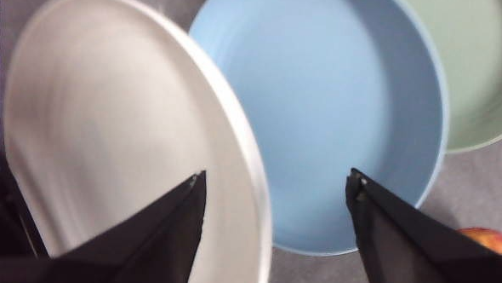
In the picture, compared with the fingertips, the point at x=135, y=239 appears lower.
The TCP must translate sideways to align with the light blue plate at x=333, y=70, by 38 mm to the right.
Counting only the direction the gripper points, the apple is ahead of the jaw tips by 160 mm.
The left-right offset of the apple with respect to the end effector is 183 mm to the right.
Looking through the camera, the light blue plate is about 267 mm away.
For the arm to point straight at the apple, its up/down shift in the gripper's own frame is 154 mm down.
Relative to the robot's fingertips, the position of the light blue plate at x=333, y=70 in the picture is higher.
